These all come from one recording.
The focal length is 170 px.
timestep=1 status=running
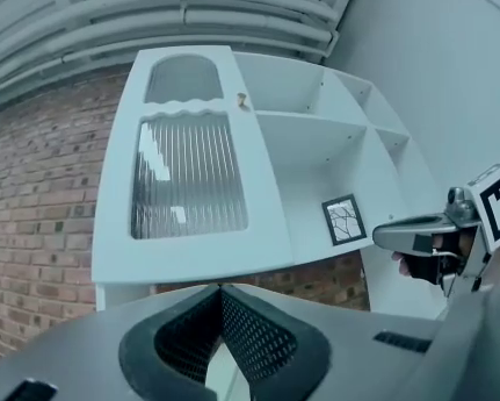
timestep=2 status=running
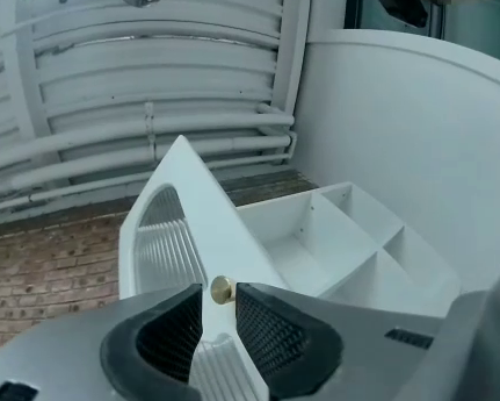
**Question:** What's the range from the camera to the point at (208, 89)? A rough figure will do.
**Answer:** 115 cm.

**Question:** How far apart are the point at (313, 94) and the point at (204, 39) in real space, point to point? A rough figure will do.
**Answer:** About 90 cm, straight-line.

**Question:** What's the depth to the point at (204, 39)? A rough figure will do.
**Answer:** Estimated at 92 cm.

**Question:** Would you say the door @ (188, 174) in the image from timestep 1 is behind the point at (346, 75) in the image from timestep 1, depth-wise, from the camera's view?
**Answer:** No.

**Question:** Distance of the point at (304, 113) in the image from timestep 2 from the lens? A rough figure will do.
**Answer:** Depth: 136 cm.

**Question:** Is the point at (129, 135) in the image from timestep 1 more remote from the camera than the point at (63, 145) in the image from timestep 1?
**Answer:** No.

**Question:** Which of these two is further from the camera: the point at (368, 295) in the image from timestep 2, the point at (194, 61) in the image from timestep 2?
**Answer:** The point at (194, 61) in the image from timestep 2 is further away.

